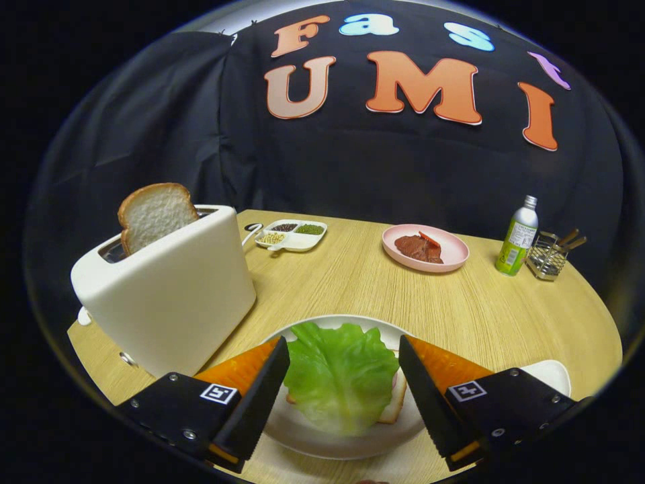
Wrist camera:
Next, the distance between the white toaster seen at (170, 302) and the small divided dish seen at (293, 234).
Somewhere around 15.4 inches.
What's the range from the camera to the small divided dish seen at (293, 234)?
Approximately 21.1 inches.
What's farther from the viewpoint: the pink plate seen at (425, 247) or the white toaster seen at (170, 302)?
The pink plate is the more distant one.
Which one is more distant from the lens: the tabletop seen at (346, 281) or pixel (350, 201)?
Pixel (350, 201) is the farther one.
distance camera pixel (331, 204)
About 33.3 inches from the camera.
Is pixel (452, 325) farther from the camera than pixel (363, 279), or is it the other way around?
Pixel (363, 279) lies farther out.
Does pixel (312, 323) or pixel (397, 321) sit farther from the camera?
Probably pixel (397, 321).
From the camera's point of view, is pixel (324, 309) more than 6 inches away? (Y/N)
Y.
